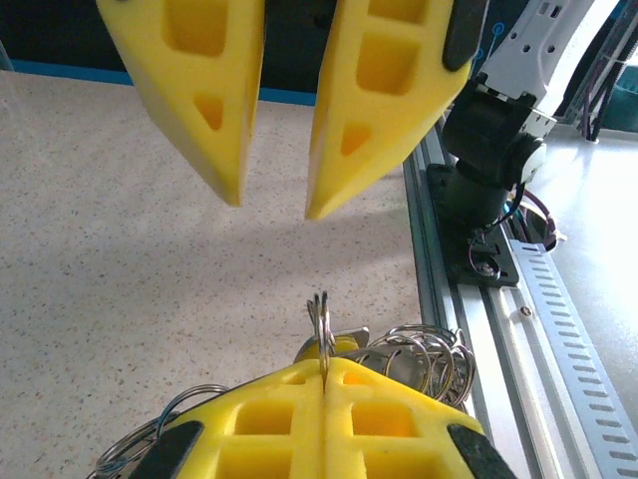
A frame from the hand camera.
Q1. Give the depth of the point at [100, 438] relative to the camera. Use centimeters.
A1. roughly 25 cm

Q2. Camera distance of the point at [394, 17], in centimeters?
A2. roughly 7 cm

Q3. So how far away from us is the point at [516, 55] in this picture, in centimeters?
A3. roughly 32 cm

Q4. What's the camera depth reading for the point at [489, 437], in centimeters?
A4. roughly 27 cm

Q5. What distance is the point at [230, 271] from the camera at, in centimeters?
A5. roughly 36 cm

